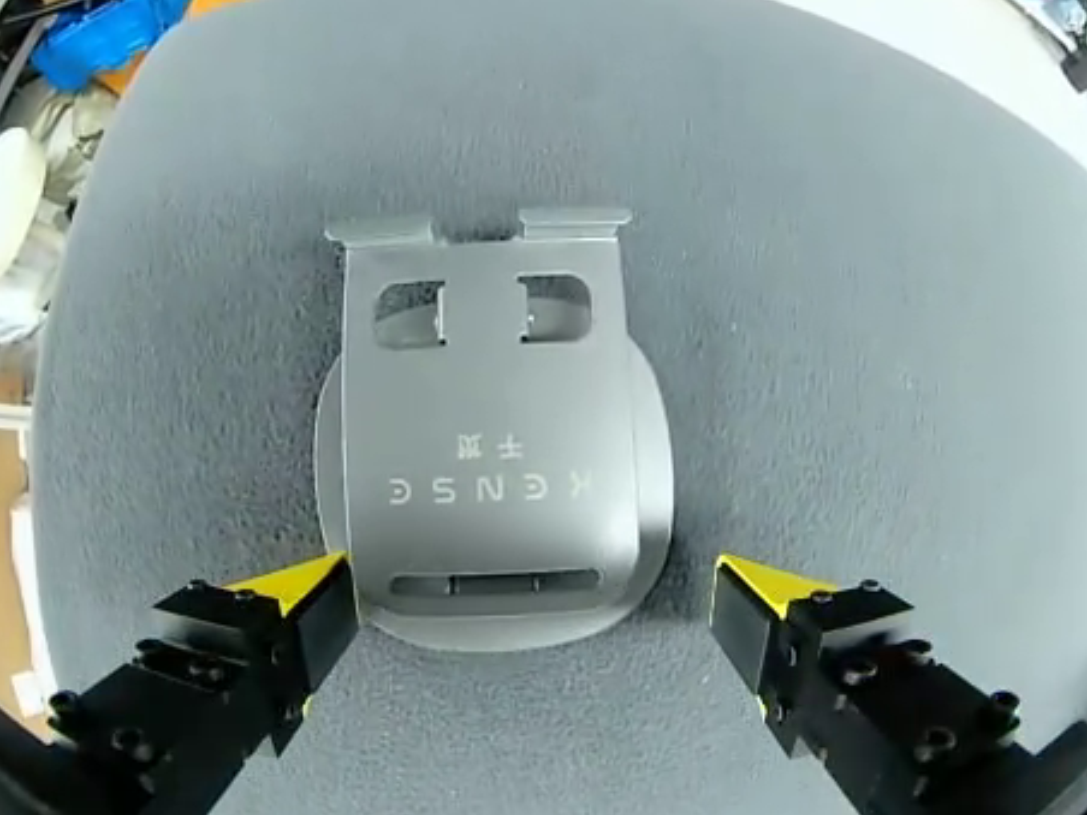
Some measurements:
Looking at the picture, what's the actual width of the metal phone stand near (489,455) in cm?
roughly 8.3 centimetres
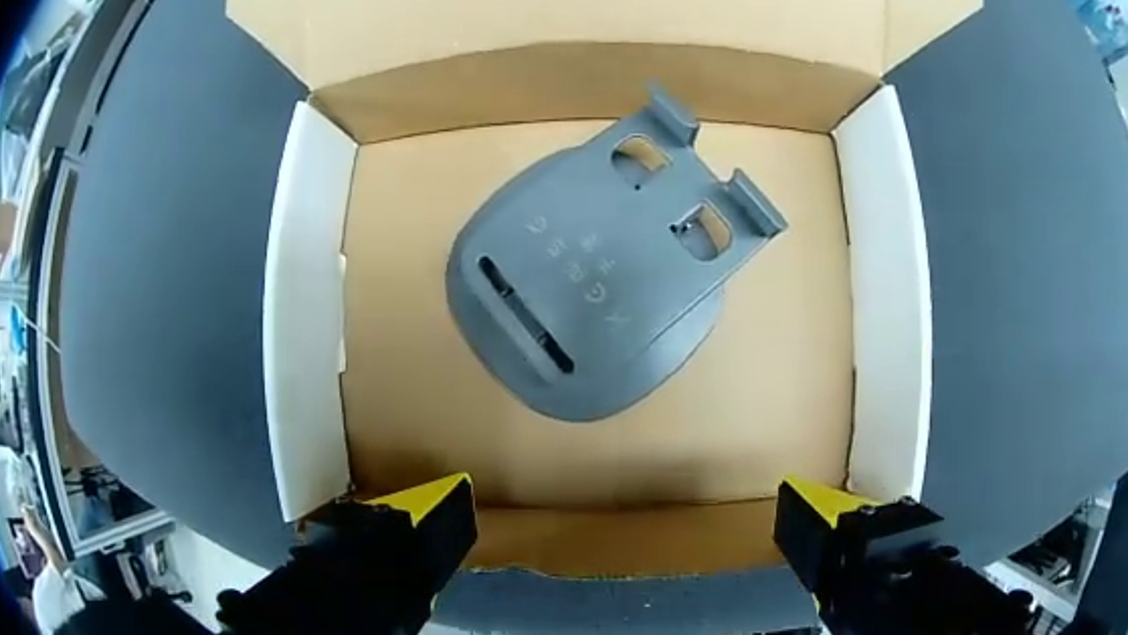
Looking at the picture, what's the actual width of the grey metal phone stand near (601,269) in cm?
roughly 8.9 centimetres
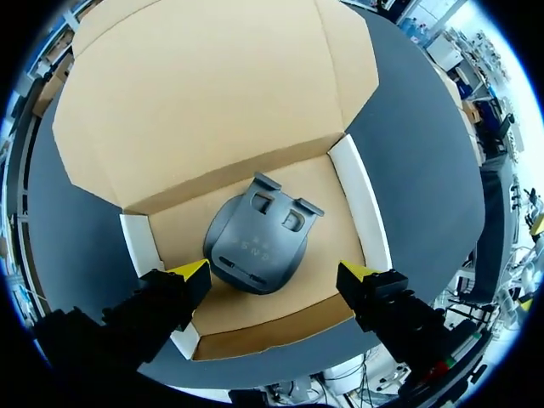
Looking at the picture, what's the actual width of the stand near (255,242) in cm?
roughly 8.2 centimetres
